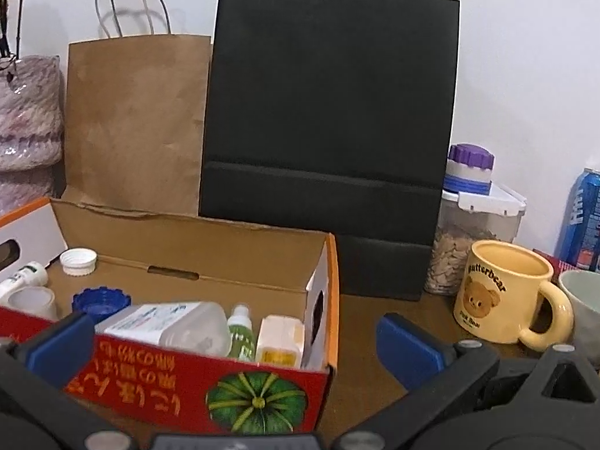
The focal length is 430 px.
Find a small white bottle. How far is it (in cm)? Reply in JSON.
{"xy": [18, 279], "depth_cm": 37.2}
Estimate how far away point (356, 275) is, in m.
0.459
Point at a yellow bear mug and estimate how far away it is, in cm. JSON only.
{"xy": [504, 297], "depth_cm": 35.1}
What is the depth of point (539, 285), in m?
0.337
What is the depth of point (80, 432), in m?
0.058
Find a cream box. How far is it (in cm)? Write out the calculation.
Position in the image: (282, 340)
Opposite edges: (257, 338), (303, 344)
Span in the image = √((303 - 257)² + (344 - 338)²) = 46 px
True span ≈ 3.4 cm
Distance = focal length · true span / span in the image = 430 · 3.4 / 46 = 31.8 cm
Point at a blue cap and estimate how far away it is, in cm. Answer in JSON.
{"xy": [100, 302], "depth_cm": 36.8}
